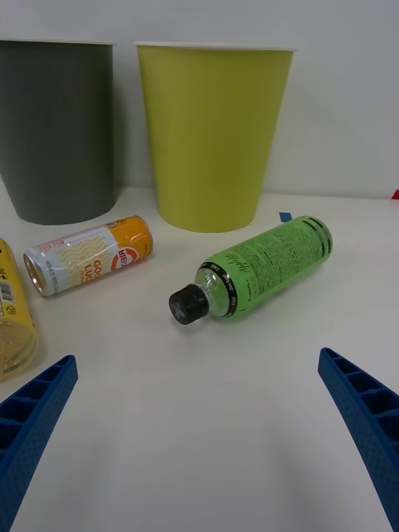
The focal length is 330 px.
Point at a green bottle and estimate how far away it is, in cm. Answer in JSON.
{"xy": [263, 265], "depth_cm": 30.7}
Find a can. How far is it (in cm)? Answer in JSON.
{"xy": [86, 254], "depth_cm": 34.3}
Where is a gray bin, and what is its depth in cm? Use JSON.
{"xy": [58, 133], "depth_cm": 41.2}
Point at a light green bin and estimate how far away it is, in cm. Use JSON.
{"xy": [211, 137], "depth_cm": 39.3}
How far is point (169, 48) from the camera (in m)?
0.341
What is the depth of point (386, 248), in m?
0.454
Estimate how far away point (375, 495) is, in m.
0.200
